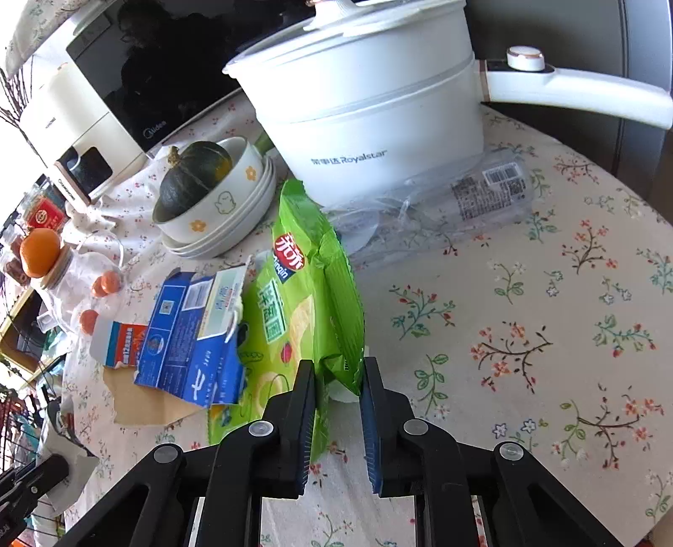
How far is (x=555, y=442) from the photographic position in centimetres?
12.8

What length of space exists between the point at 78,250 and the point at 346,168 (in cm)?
53.9

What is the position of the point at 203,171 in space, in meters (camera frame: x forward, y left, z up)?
(0.309, 0.155, 0.129)

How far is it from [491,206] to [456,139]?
76 millimetres

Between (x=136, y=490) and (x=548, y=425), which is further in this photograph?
(x=548, y=425)

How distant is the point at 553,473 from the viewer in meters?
0.118

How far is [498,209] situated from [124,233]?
62.0cm

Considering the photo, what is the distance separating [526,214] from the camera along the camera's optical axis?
224 mm

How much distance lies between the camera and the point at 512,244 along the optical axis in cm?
21.9

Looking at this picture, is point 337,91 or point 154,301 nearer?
point 337,91

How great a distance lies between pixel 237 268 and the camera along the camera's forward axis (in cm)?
26.3

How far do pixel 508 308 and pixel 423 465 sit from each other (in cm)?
16.8

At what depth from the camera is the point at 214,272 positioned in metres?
0.352

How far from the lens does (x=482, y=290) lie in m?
0.209

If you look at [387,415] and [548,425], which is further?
[548,425]

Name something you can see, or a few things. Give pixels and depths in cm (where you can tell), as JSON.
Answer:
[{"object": "blue carton", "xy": [189, 337], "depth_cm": 24.8}, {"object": "green bag", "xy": [295, 302]}, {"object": "crushed clear plastic bottle", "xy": [462, 198]}]

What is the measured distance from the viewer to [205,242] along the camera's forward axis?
0.332m

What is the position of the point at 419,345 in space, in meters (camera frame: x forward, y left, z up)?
(0.206, -0.060, -0.045)
